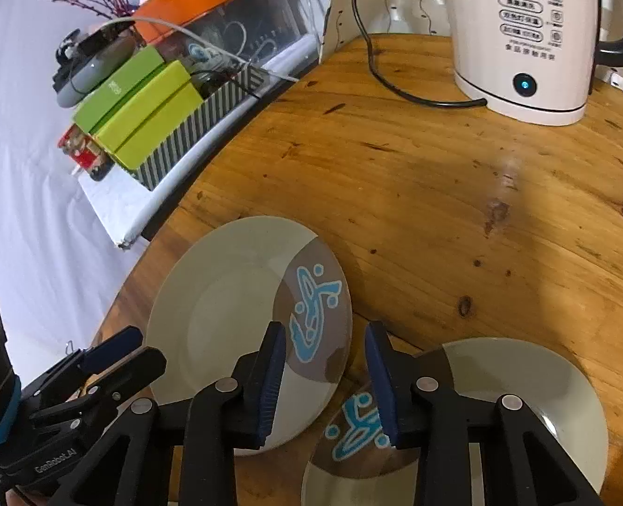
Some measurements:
So which is further, the point at (515, 205) or the point at (177, 339)? -> point at (177, 339)
So which is further, the point at (446, 254) or the point at (276, 433)? -> point at (446, 254)
So which is further, the point at (181, 295) or the point at (311, 42)? -> point at (311, 42)
